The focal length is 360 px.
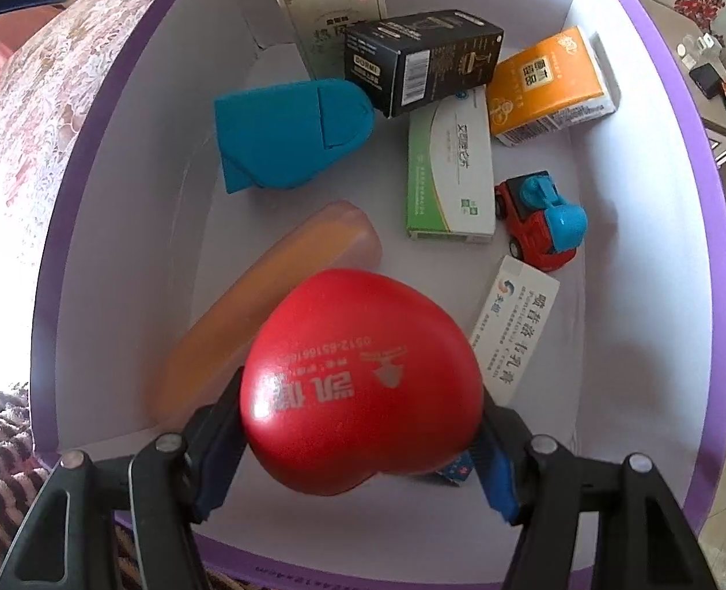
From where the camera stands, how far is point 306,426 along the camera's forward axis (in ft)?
0.25

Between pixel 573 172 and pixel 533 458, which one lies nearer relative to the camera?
pixel 533 458

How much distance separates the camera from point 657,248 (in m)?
0.11

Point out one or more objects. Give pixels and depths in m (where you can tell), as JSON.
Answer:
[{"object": "red heart", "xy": [361, 381], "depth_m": 0.077}, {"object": "orange bar", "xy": [262, 313]}, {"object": "cream carton", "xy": [329, 0], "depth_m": 0.128}, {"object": "purple-rimmed box", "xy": [664, 70]}]

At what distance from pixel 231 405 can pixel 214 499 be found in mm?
29

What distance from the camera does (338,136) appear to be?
6.08 inches

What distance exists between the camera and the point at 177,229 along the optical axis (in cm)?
18.3

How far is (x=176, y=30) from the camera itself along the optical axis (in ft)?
0.44

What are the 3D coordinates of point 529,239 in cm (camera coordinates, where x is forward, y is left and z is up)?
(16.6, -8.5, 2.8)

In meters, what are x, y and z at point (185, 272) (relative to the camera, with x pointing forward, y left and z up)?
(0.195, 0.106, 0.013)

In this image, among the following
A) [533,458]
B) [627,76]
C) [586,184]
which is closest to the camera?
[533,458]

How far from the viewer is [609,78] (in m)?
0.13

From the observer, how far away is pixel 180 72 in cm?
15.2

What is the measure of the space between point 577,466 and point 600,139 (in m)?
0.17

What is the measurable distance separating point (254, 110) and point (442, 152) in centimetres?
10.1

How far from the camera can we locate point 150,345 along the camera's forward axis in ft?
0.54

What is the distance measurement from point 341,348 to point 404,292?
0.02m

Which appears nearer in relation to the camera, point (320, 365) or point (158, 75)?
point (320, 365)
